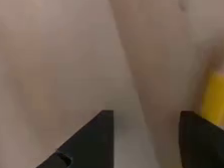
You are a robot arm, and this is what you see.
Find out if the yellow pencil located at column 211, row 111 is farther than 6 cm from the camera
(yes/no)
yes
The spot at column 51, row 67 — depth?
10.7 cm, roughly.
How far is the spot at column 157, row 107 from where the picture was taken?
11.1 cm, roughly.
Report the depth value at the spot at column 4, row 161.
11.7 cm.
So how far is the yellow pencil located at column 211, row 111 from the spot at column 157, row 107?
1.8 cm or so.
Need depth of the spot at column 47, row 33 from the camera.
10.4 cm.
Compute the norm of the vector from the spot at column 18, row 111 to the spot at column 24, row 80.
Straight line: 1.1 cm.
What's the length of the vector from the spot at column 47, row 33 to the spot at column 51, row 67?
Straight line: 1.1 cm.
